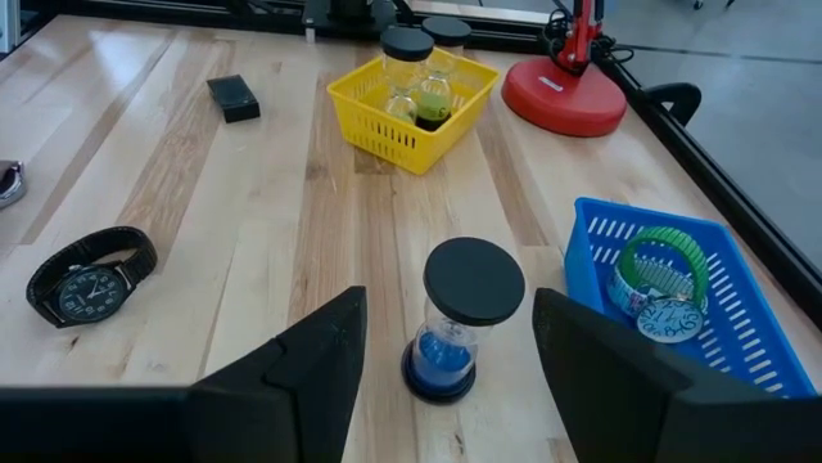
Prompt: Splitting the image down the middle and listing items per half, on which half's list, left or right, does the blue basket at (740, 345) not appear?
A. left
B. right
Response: A

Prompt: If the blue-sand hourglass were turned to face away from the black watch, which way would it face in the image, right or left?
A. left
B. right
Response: B

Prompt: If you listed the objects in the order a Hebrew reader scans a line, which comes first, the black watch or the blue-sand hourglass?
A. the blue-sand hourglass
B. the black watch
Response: A

